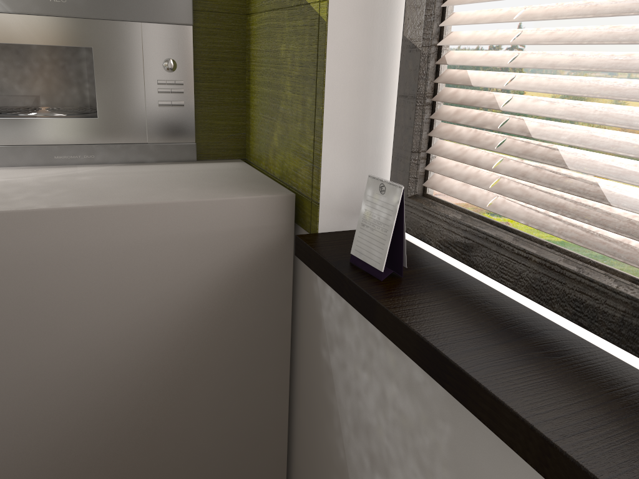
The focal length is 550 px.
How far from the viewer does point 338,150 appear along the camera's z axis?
3.94 ft

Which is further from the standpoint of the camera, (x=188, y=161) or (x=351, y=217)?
(x=188, y=161)

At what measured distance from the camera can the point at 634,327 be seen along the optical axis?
71cm

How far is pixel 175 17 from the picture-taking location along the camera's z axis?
4.88 ft

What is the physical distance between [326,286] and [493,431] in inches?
24.0

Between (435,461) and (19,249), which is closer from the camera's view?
(435,461)

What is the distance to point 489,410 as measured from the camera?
26.3 inches

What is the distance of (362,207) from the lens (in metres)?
1.04

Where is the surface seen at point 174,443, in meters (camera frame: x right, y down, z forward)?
(-0.36, 0.50, 1.37)

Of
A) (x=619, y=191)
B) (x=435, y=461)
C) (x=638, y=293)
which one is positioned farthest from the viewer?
(x=435, y=461)

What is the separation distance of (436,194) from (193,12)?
823cm

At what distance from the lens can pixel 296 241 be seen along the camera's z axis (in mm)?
1220

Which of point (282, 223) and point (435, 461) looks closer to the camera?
point (435, 461)

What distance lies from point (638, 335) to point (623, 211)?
0.58 ft

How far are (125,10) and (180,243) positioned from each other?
67 cm

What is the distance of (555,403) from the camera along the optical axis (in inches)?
25.5

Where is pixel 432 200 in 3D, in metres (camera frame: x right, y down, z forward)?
(0.23, -0.08, 1.13)

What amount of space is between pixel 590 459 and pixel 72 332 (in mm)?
1016

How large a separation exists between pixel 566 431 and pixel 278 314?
0.86 m

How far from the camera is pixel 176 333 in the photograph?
50.4 inches

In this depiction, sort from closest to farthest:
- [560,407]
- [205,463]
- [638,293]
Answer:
[560,407]
[638,293]
[205,463]

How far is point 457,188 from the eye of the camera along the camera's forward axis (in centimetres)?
109

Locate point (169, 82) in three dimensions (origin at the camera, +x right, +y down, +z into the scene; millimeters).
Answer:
(-415, -436, 1530)
